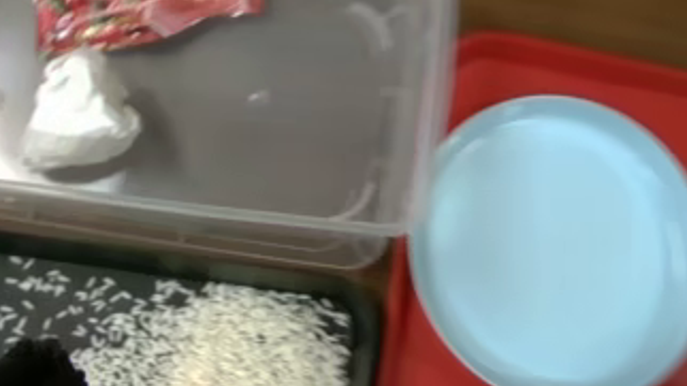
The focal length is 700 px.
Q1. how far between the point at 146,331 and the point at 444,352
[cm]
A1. 16.6

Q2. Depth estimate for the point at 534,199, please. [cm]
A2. 42.3

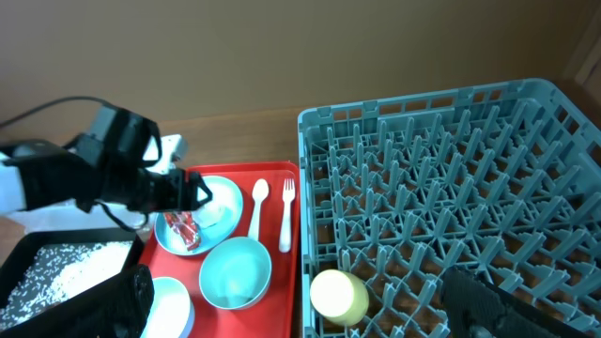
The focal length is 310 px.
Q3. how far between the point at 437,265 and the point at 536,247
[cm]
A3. 14.4

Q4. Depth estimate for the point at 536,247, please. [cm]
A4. 45.0

